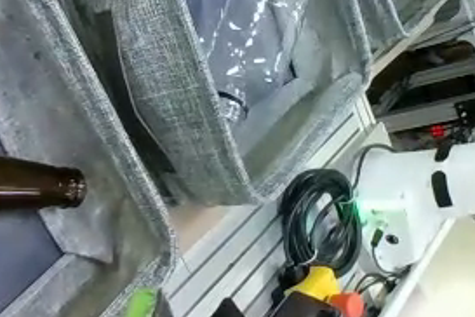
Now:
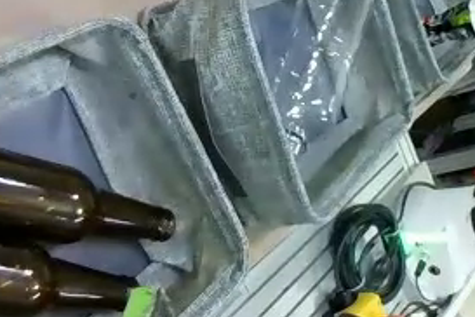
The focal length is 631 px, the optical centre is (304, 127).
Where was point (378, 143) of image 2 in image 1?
[331, 107]
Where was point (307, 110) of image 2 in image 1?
[248, 70]
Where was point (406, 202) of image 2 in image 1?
[361, 167]
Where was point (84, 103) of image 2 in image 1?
out of view
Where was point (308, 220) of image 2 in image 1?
[248, 201]
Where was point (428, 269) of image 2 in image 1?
[386, 238]
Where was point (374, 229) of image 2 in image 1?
[328, 196]
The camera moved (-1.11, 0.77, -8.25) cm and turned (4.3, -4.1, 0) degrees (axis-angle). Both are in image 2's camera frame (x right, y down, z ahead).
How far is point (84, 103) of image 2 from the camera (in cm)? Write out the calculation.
Same point in image 1: out of view, so can't triangulate
Depth by eye ~ 46.4 cm
